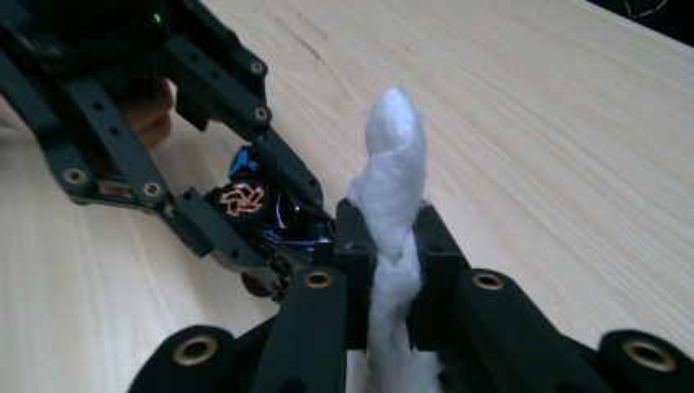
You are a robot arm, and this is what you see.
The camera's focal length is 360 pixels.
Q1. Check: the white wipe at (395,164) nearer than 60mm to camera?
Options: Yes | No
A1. No

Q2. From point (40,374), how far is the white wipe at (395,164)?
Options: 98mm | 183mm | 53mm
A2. 183mm

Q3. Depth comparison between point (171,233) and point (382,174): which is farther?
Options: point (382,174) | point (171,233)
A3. point (171,233)

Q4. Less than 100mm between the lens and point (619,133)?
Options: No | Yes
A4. No

